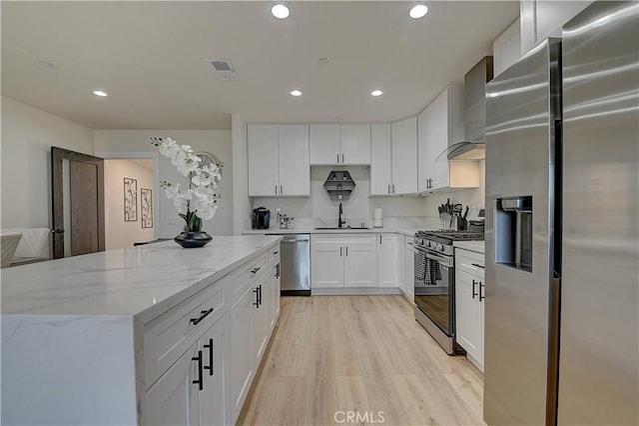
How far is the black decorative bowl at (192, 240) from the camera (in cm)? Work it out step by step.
Edge pixels: (173, 240), (212, 239)
Actual span ≈ 25.5 cm
Span in pixels = √((212 − 173)² + (240 − 239)²) = 39 px
Focal length ≈ 300 px
Depth = focal length × actual span ÷ span in pixels = 300 × 25.5 ÷ 39 = 196.2 cm
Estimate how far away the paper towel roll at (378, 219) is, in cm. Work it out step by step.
Edge pixels: (378, 207), (378, 228)
Actual span ≈ 32.2 cm
Span in pixels = 228 − 207 = 21 px
Depth = focal length × actual span ÷ span in pixels = 300 × 32.2 ÷ 21 = 460.0 cm
